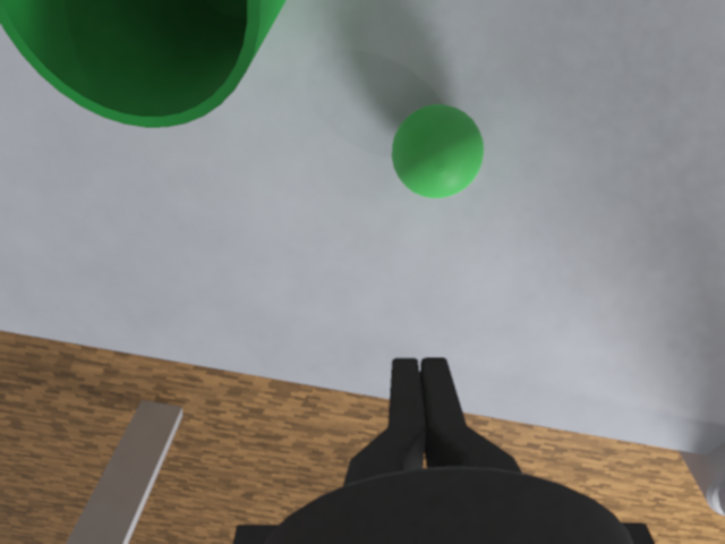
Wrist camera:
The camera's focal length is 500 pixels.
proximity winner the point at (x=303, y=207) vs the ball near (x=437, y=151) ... the ball near (x=437, y=151)
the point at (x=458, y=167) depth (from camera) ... 216mm
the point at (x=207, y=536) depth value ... 2070mm
